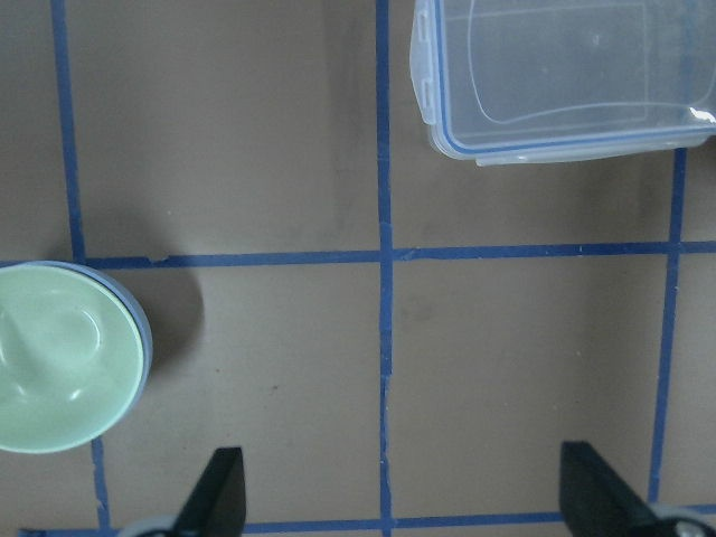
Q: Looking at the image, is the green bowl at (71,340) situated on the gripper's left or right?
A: left
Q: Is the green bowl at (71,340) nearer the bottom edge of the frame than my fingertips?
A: no
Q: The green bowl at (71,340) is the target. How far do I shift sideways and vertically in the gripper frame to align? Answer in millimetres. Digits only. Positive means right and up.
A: -246, -29
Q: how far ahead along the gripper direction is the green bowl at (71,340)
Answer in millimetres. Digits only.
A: 255
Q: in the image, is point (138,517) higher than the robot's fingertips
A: no
